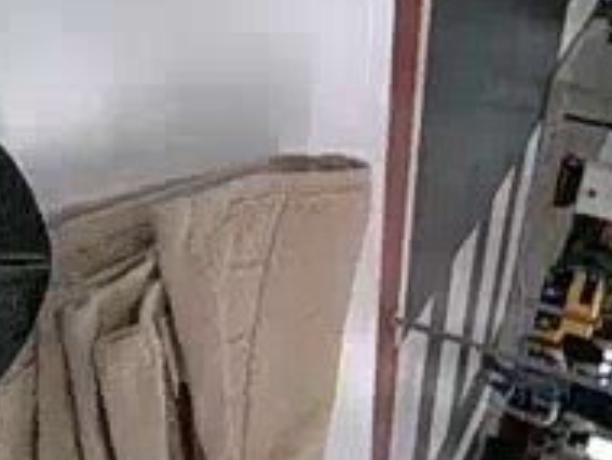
Taking depth into account, the spot at pixel (461, 89) and the spot at pixel (516, 338) are 5.19 metres apart.
Going straight from the spot at pixel (503, 413) to the spot at pixel (325, 8) covers 9.63 metres.
The photo places the spot at pixel (325, 8) at a depth of 0.36 metres.
Checking the spot at pixel (503, 413) against the spot at pixel (176, 40), the one with less depth is the spot at pixel (176, 40).
The spot at pixel (539, 341) has a depth from the camera of 8.92 metres.
